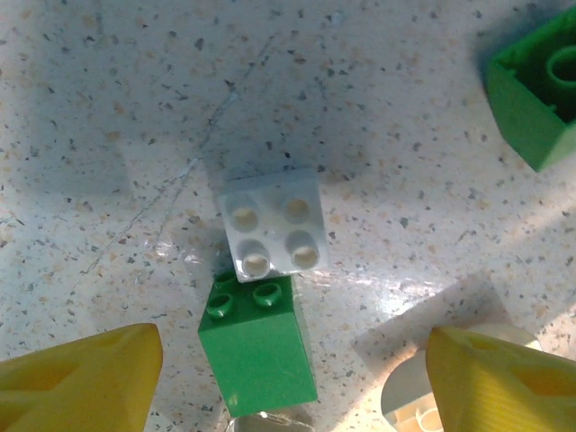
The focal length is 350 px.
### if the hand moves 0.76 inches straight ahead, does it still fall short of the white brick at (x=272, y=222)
yes

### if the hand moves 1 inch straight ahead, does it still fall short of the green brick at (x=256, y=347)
no

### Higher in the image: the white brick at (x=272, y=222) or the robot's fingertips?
the white brick at (x=272, y=222)

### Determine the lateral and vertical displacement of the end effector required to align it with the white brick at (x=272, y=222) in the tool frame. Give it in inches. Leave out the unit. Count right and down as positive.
(-0.3, -0.8)

